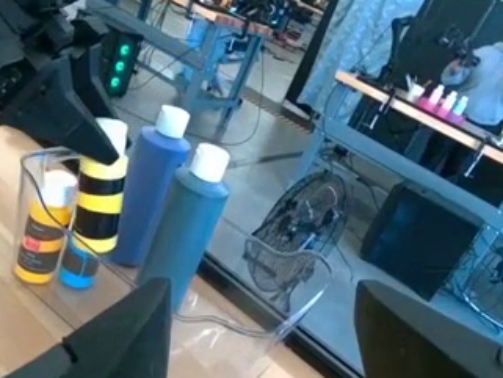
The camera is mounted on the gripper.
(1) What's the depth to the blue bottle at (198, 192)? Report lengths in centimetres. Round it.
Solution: 39cm
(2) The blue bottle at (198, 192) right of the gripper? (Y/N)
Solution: N
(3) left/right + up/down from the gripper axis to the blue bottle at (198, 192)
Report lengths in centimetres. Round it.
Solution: 3cm left; 6cm down
